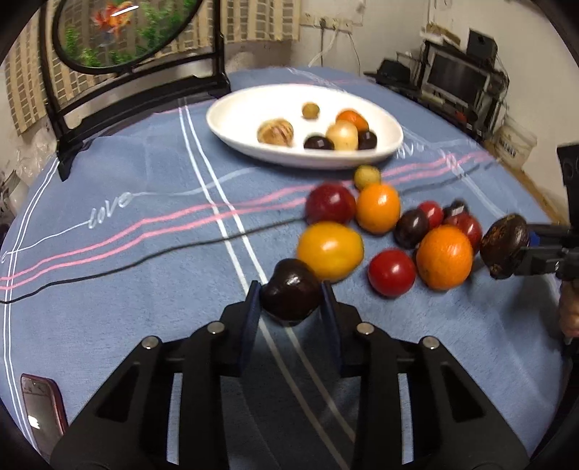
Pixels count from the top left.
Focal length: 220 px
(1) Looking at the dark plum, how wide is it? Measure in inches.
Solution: 1.3 inches
